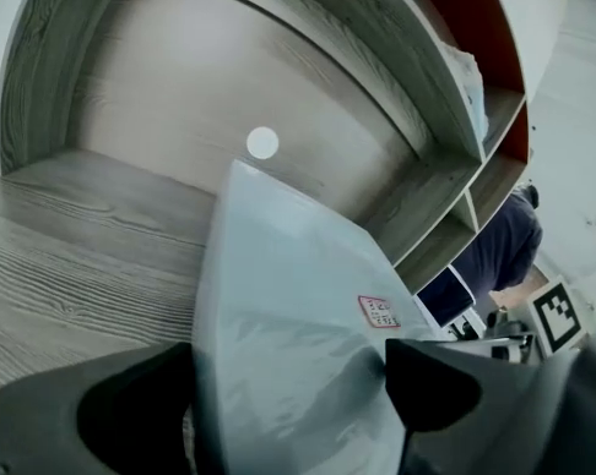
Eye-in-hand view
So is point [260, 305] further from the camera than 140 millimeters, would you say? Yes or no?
No.

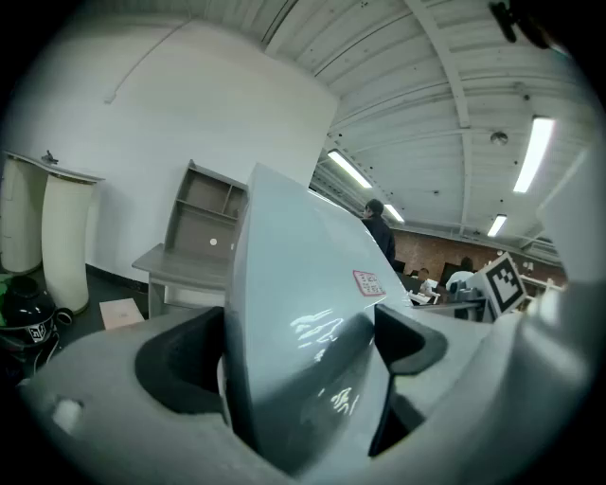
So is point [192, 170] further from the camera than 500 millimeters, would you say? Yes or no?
Yes.

